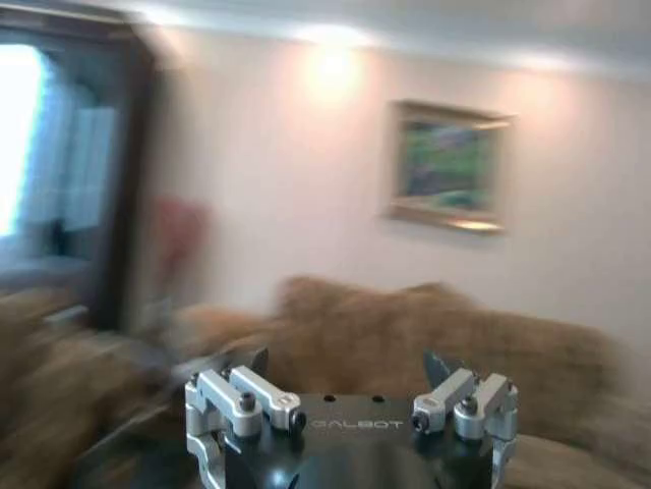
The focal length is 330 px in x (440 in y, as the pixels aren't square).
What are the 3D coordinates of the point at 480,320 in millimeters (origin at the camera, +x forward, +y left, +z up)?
(1990, -912, -336)

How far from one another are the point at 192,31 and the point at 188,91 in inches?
15.03

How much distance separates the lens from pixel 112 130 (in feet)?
6.922

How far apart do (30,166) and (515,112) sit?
10.933ft

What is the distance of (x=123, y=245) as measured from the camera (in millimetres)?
2241

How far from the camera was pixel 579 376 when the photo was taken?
183.2 centimetres

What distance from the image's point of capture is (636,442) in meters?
1.558

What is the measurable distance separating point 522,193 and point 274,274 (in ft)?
5.859

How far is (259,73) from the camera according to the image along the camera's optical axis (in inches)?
99.86

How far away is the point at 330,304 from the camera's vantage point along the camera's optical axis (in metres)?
2.020

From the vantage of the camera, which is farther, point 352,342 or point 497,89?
point 497,89

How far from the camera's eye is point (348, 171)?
239.9 centimetres

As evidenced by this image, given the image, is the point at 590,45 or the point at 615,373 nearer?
the point at 615,373

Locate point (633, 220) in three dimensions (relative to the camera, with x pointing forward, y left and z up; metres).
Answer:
(2.192, -2.026, 0.126)

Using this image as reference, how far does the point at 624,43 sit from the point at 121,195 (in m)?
3.464

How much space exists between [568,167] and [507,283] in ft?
2.445

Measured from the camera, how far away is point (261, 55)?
100.40 inches

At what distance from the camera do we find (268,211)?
7.944 ft

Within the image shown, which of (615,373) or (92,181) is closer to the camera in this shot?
(615,373)

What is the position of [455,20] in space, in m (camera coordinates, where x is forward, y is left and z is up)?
(2.350, -0.895, 1.202)

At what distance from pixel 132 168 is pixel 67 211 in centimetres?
44.2
